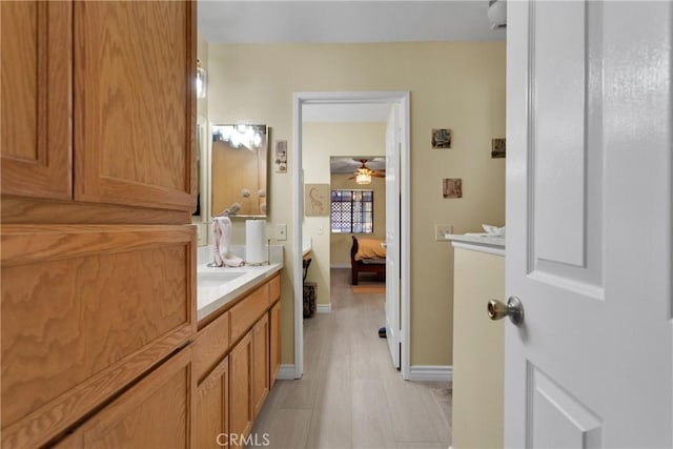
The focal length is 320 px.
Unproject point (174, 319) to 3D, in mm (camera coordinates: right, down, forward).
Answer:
(-401, 234, 795)

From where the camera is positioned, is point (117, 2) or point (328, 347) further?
point (328, 347)

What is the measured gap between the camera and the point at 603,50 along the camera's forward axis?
505 millimetres

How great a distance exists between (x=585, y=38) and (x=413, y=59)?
217 cm

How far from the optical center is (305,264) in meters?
4.33

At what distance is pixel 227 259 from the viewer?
87.7 inches

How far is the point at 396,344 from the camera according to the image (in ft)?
8.61

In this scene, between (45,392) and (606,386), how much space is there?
2.71 ft

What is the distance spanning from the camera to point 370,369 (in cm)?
262

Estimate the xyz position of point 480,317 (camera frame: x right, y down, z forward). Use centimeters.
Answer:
(55, 35, 122)

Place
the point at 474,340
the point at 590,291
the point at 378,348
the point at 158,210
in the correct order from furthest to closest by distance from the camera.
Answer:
the point at 378,348
the point at 474,340
the point at 158,210
the point at 590,291

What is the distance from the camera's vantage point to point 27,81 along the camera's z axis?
0.44 meters

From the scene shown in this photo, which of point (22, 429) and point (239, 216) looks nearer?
point (22, 429)

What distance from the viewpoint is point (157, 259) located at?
727mm

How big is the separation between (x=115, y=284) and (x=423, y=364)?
2.38 metres

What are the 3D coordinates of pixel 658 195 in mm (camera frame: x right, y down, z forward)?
(411, -38, 411)

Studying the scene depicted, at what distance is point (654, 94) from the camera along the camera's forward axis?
42cm

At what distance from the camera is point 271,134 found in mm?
2502

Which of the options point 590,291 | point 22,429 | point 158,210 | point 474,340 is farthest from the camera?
point 474,340

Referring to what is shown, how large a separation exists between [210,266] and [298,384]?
108 cm

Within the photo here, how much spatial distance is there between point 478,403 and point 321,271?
327 cm

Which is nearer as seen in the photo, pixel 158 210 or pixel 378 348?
pixel 158 210

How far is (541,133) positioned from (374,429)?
1838 millimetres
